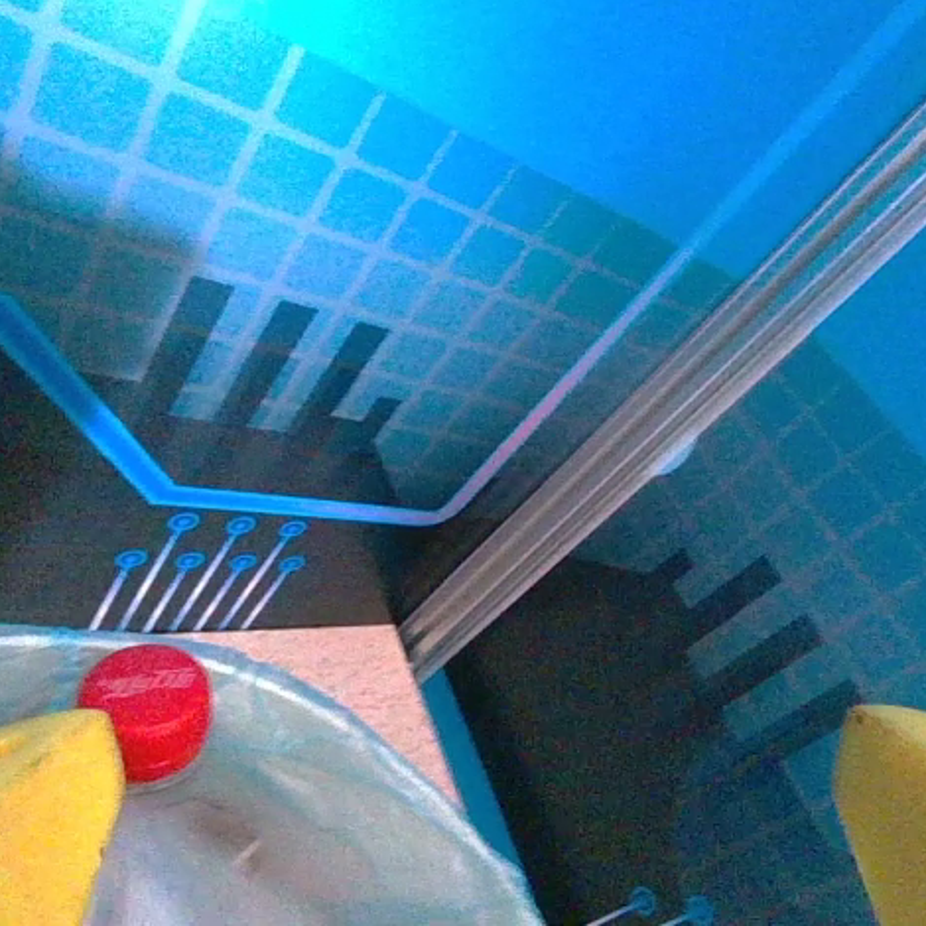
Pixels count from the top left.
How far apart sideways are the gripper tips and the bottle at 138,690, and in what direction?

Left by 7.8 cm.

Compute the distance along the gripper's forward axis from the finger tips to the bottle at 138,690.

7.0 cm.

